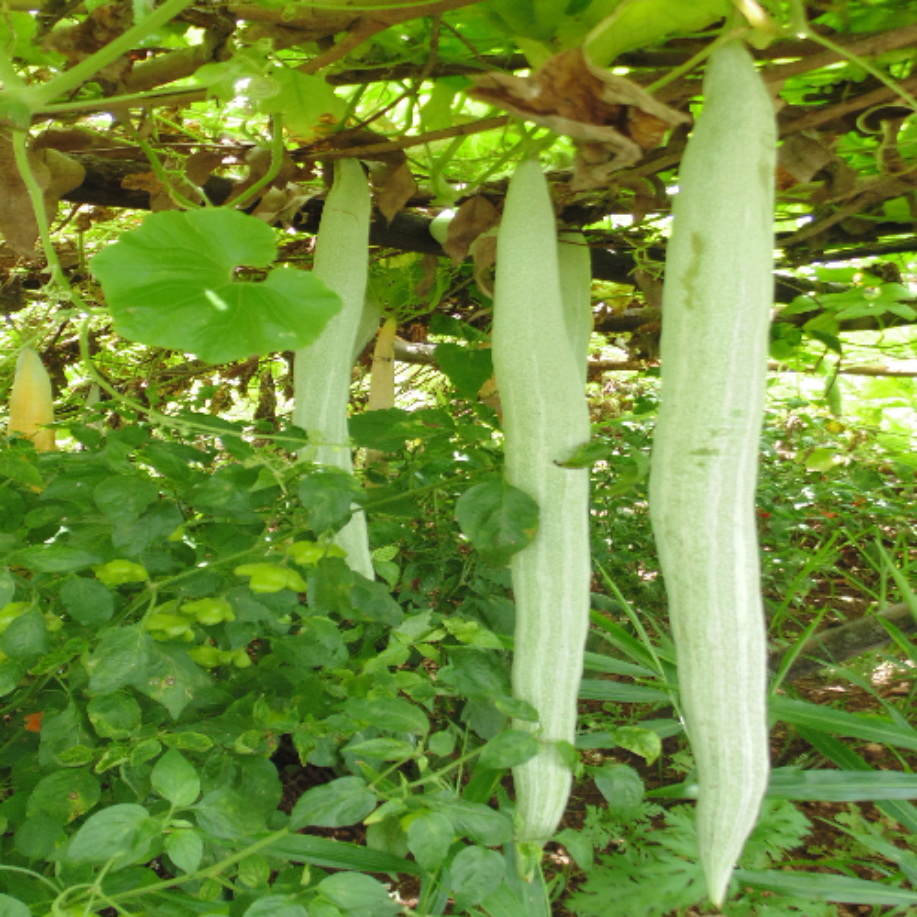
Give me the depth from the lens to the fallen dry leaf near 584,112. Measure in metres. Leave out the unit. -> 0.731
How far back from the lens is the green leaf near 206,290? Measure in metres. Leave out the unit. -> 0.778
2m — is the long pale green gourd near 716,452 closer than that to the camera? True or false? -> true
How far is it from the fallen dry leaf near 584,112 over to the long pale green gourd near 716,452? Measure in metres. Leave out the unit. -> 0.233
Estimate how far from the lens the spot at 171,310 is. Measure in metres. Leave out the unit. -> 0.774
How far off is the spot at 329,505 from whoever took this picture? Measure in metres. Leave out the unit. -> 0.757
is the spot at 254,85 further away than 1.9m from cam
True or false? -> false
